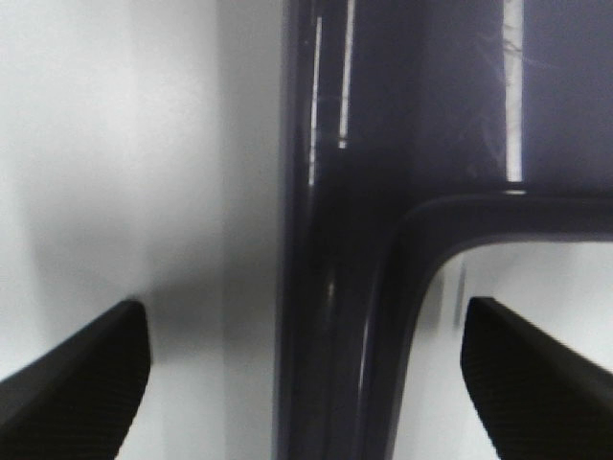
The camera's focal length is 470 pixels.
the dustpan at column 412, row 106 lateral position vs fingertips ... 2.6 centimeters right
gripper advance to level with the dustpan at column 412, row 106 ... 1.2 centimeters
